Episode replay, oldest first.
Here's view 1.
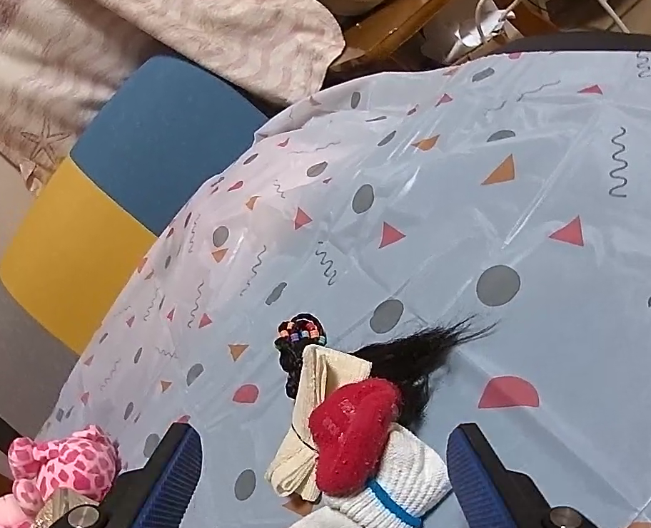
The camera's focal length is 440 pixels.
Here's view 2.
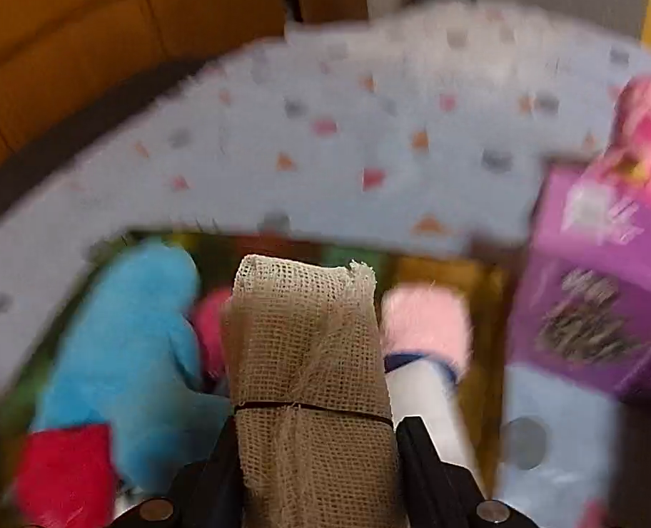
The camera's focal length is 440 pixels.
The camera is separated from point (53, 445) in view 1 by 0.419 metres.
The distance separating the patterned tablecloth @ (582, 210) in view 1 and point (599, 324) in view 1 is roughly 0.089 metres.
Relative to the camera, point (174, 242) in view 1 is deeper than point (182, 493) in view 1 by 0.685 metres.
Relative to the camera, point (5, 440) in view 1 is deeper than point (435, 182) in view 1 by 0.647 metres.
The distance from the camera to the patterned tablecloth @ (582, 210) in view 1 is 0.254 metres.
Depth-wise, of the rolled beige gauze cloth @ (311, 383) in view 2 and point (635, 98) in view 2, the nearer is the rolled beige gauze cloth @ (311, 383) in view 2.
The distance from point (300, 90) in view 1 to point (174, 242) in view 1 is 0.454 metres.
